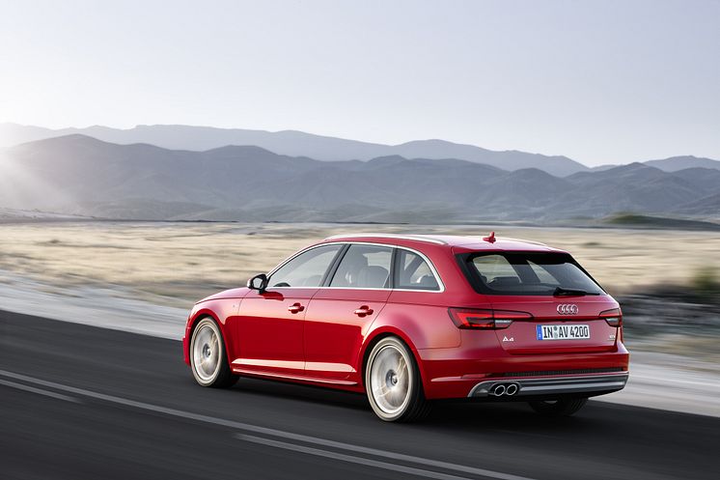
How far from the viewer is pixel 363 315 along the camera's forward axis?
867 centimetres

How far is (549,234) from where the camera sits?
190ft

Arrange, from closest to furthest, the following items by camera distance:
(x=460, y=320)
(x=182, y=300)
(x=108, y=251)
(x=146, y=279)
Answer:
(x=460, y=320) < (x=182, y=300) < (x=146, y=279) < (x=108, y=251)

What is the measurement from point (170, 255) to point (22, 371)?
31.9m

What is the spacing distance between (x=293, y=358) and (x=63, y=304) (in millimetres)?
12317

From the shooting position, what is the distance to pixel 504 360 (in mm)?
7879

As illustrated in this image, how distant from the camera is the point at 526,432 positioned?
8391 millimetres

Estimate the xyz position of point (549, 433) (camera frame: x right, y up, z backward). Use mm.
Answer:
(1481, -1507, -8391)

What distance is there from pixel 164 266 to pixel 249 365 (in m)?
26.1

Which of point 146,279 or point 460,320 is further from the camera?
point 146,279

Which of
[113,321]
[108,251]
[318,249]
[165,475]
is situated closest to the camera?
[165,475]

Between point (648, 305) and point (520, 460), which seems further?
point (648, 305)

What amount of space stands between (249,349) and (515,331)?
296 cm

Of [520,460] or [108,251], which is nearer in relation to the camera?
[520,460]

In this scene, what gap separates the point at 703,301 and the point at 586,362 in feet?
40.5

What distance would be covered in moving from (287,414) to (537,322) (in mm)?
2252

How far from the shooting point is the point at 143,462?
6.95 meters

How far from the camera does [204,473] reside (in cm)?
664

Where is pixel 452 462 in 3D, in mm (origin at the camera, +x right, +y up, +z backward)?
(606, -1460, -7066)

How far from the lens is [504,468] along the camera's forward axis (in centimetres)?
691

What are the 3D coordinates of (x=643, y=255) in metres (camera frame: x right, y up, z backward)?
(10.21, -0.56, -38.72)

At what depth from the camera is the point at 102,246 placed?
50250mm

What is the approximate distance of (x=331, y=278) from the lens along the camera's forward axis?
9242mm
